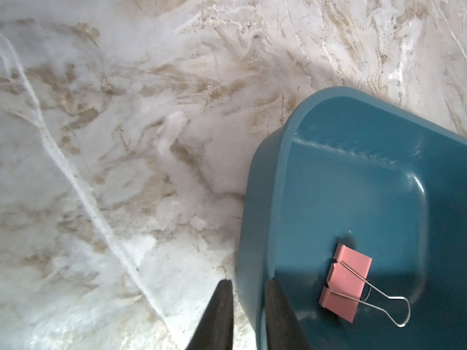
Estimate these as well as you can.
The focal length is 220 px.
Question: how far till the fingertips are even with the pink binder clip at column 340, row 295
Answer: 5.0 centimeters.

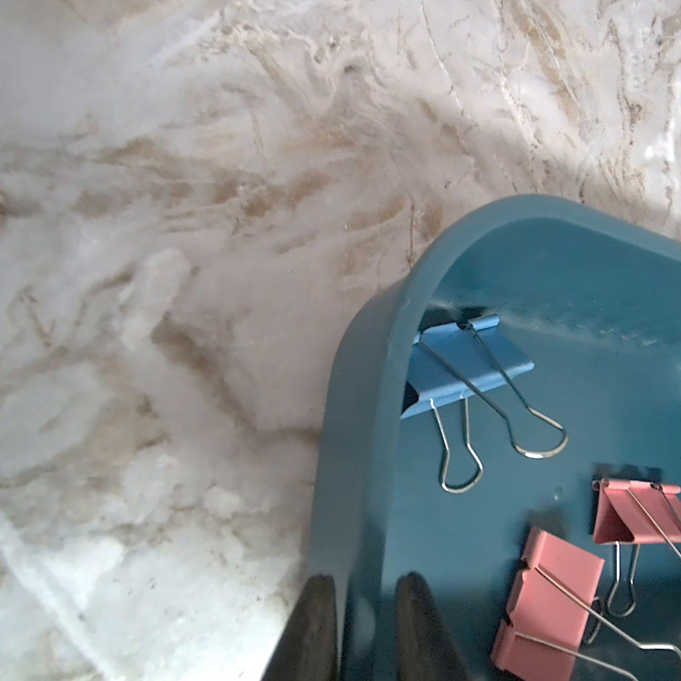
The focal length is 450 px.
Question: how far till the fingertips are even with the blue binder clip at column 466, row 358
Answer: 7.3 centimeters.

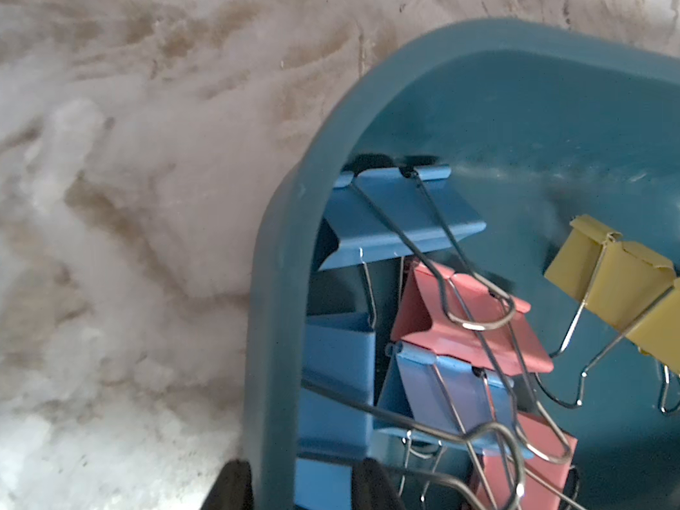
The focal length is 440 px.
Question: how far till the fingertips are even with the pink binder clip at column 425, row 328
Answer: 4.2 centimeters.

